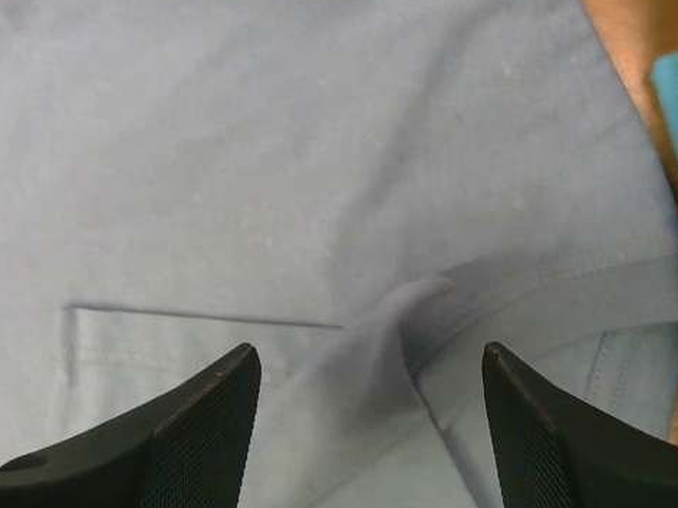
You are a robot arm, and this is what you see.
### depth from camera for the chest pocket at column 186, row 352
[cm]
22.8 cm

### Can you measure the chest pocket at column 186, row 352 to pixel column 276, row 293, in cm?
4.7 cm

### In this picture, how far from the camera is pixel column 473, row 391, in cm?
19.3 cm

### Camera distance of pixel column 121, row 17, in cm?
22.2 cm

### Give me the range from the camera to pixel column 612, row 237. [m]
0.170 m

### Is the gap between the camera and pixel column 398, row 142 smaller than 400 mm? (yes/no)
Yes

